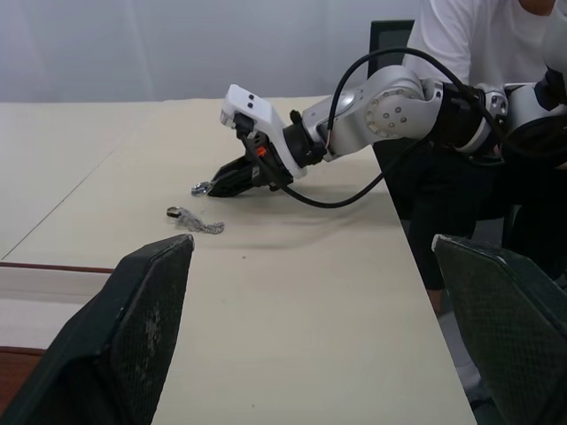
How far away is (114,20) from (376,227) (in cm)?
85.0

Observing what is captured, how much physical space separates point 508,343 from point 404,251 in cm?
25.8

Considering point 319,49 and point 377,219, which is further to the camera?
point 319,49

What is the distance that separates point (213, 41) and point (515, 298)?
0.94 metres

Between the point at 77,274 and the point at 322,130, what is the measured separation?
0.24m

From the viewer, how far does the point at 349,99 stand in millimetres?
337

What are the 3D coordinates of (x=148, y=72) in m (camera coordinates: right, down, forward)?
(-0.345, -0.354, 0.884)

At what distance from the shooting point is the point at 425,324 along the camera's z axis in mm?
254

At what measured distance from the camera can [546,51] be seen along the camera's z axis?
10.92 inches

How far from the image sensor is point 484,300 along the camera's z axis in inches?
3.03

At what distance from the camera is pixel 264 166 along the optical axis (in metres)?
0.35

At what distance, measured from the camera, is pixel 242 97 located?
1.113 ft

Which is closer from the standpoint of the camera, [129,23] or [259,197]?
[259,197]

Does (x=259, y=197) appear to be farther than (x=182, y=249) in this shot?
Yes

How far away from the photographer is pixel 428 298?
10.77 inches

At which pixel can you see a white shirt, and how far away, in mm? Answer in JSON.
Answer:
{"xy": [478, 53], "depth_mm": 784}

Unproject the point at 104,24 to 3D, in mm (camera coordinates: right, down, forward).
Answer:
(-438, -455, 840)

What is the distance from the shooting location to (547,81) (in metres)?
0.29
